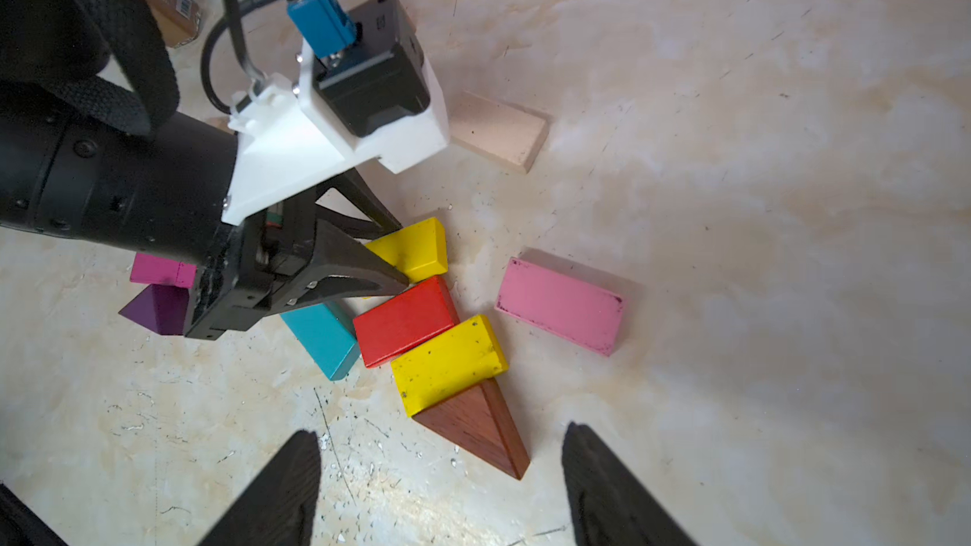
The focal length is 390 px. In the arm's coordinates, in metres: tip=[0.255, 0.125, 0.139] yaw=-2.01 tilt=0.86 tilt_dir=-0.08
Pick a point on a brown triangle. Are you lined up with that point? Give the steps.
Brown triangle: at (470, 420)
Spot straight below the gripper: (532, 404)
Offset right in the image ≈ -0.025 m
Offset up in the image ≈ -0.005 m
Image right, in the arm's axes = (cos(yaw), sin(yaw)) = (cos(-2.01), sin(-2.01)) = (-0.425, -0.905)
Image up, in the arm's axes = (-sin(yaw), cos(yaw)) = (0.905, -0.425)
Move = offset right · image right + offset up · image up = -0.025 · (-0.425, -0.905) + (-0.005) · (0.905, -0.425) = (0.006, 0.025) m
Goal = tip + move = (0.255, 0.125) + (0.006, 0.025) = (0.261, 0.150) m
Distance to move = √(0.006² + 0.025²) = 0.026 m
Lined up (within 0.02 m)? 0.026 ≥ 0.02, so no
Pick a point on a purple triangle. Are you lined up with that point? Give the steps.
Purple triangle: at (156, 308)
Spot straight below the gripper: (532, 404)
Offset right in the image ≈ -0.270 m
Offset up in the image ≈ 0.055 m
Image right, in the arm's axes = (cos(yaw), sin(yaw)) = (cos(-2.01), sin(-2.01)) = (-0.425, -0.905)
Image up, in the arm's axes = (-sin(yaw), cos(yaw)) = (0.905, -0.425)
Move = offset right · image right + offset up · image up = -0.270 · (-0.425, -0.905) + 0.055 · (0.905, -0.425) = (0.165, 0.221) m
Goal = tip + move = (0.255, 0.125) + (0.165, 0.221) = (0.420, 0.346) m
Distance to move = √(0.165² + 0.221²) = 0.276 m
Lined up (within 0.02 m)? 0.276 ≥ 0.02, so no
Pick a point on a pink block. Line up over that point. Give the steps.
Pink block: at (566, 306)
Spot straight below the gripper: (532, 404)
Offset right in the image ≈ 0.024 m
Offset up in the image ≈ 0.046 m
Image right, in the arm's axes = (cos(yaw), sin(yaw)) = (cos(-2.01), sin(-2.01)) = (-0.425, -0.905)
Image up, in the arm's axes = (-sin(yaw), cos(yaw)) = (0.905, -0.425)
Move = offset right · image right + offset up · image up = 0.024 · (-0.425, -0.905) + 0.046 · (0.905, -0.425) = (0.031, -0.041) m
Goal = tip + move = (0.255, 0.125) + (0.031, -0.041) = (0.286, 0.084) m
Distance to move = √(0.031² + (-0.041)²) = 0.051 m
Lined up already (within 0.02 m)? 0.051 ≥ 0.02, so no
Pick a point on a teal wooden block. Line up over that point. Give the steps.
Teal wooden block: at (319, 325)
Spot straight below the gripper: (532, 404)
Offset right in the image ≈ -0.131 m
Offset up in the image ≈ 0.041 m
Image right, in the arm's axes = (cos(yaw), sin(yaw)) = (cos(-2.01), sin(-2.01)) = (-0.425, -0.905)
Image up, in the arm's axes = (-sin(yaw), cos(yaw)) = (0.905, -0.425)
Move = offset right · image right + offset up · image up = -0.131 · (-0.425, -0.905) + 0.041 · (0.905, -0.425) = (0.093, 0.101) m
Goal = tip + move = (0.255, 0.125) + (0.093, 0.101) = (0.348, 0.226) m
Distance to move = √(0.093² + 0.101²) = 0.137 m
Lined up already (within 0.02 m)? 0.137 ≥ 0.02, so no
